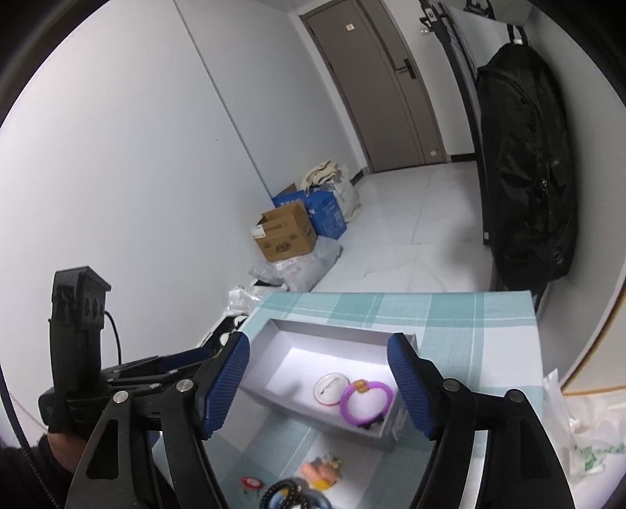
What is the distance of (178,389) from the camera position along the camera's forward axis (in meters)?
0.066

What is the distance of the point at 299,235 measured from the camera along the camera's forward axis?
1.147 m

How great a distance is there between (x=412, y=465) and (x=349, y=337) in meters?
0.147

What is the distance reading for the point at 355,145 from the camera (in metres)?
2.261

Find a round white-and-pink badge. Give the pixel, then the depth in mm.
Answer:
[329, 389], 245 mm

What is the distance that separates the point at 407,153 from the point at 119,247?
241.7 centimetres

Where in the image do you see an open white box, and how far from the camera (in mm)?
(281,376), 292 mm

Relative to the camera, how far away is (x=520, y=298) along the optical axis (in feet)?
0.723

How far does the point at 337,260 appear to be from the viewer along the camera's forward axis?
4.237ft

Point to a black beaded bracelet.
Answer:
(289, 495)

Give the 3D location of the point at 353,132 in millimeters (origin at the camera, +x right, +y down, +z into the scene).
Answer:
(353, -1424, 2164)

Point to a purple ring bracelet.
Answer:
[366, 403]

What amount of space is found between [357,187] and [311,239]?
1.223m

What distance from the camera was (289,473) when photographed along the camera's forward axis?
177 millimetres

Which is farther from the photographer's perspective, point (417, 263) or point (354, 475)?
point (417, 263)

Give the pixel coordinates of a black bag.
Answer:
(524, 176)

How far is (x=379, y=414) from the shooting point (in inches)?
7.68

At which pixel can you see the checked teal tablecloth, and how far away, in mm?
(450,313), 264 mm

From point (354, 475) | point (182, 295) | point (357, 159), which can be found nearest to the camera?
point (354, 475)

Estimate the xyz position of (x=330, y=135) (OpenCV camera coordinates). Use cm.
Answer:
(9.6, -123.3, 193.0)

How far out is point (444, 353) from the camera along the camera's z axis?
227 mm

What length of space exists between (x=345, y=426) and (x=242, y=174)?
1311mm

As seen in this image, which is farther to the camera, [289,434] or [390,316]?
[390,316]
